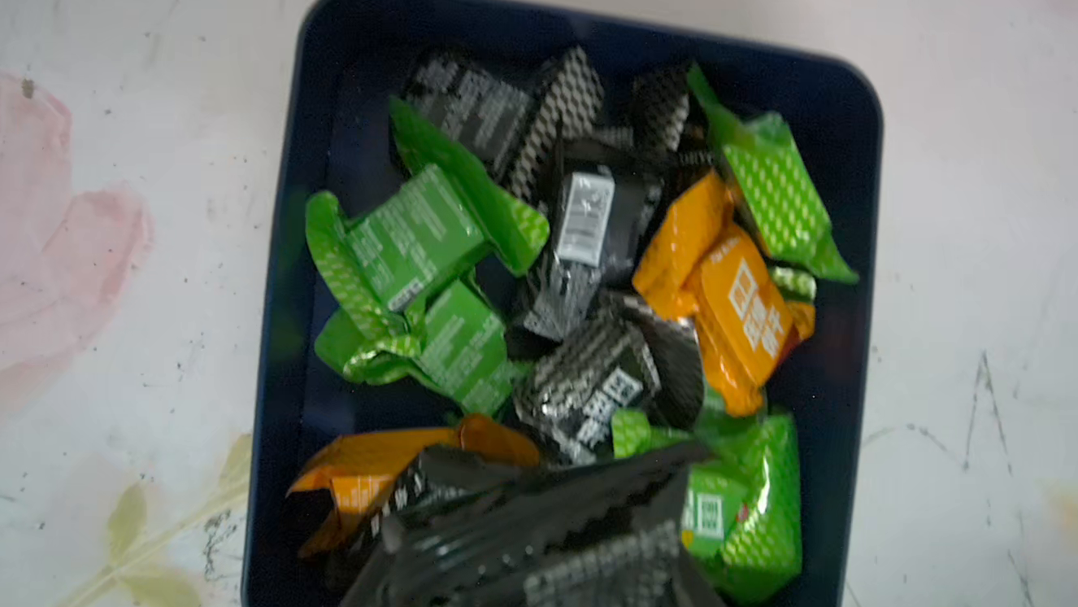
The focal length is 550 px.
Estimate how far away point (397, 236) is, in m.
0.19
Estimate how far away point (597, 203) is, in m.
0.18
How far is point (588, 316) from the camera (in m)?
0.19
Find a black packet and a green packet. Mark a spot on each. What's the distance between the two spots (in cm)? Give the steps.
Black packet: pixel (596, 376), depth ≈ 18.1 cm
Green packet: pixel (780, 199), depth ≈ 17.9 cm
Gap in the image plane ≈ 8.1 cm
Depth gap = 18.1 − 17.9 = 0.2 cm
Distance = √(gap in the image plane² + depth gap²) = √(8.1² + 0.2²) = 8.1 cm
